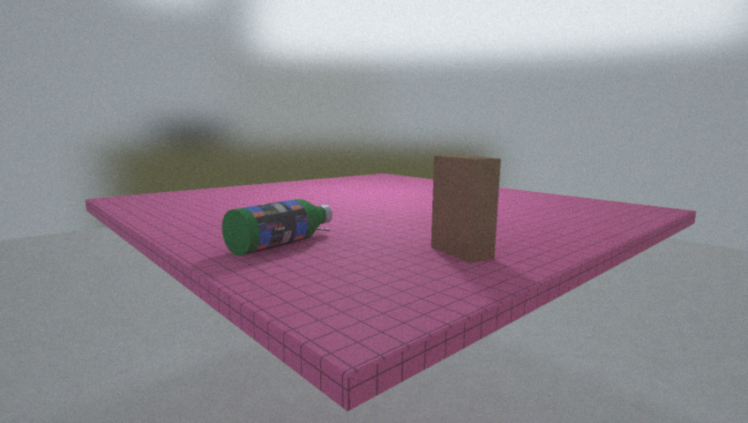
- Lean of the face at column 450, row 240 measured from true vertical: 0°
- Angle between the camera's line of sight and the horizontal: 11°
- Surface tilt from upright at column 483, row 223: 0°
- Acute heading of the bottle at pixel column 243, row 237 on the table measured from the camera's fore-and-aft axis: 38°
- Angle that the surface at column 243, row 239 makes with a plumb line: 0°
